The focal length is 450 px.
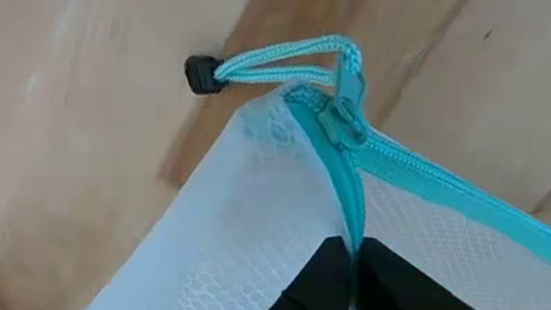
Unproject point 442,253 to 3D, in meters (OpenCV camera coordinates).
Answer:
(0.068, 0.040, 0.174)

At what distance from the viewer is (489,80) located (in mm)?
151

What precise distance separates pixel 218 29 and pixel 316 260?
3.54 inches

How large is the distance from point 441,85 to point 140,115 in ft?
0.343

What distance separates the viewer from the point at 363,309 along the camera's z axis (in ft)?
0.292

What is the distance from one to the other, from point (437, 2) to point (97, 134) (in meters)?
0.123

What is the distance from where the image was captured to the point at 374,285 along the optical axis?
8.1 cm

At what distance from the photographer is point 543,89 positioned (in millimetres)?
151

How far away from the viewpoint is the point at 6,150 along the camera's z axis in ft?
0.547

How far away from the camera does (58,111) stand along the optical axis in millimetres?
161

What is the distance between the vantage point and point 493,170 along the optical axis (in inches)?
6.42

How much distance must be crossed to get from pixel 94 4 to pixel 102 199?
0.069 metres

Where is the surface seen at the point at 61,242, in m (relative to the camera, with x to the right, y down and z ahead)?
(-0.084, 0.035, 0.181)

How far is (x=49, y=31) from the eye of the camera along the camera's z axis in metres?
0.151

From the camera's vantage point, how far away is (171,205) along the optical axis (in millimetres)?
172

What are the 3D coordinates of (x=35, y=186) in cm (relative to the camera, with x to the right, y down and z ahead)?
(-8.8, 1.2, 17.2)

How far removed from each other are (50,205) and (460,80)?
0.515ft

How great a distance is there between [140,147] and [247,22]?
0.192 ft
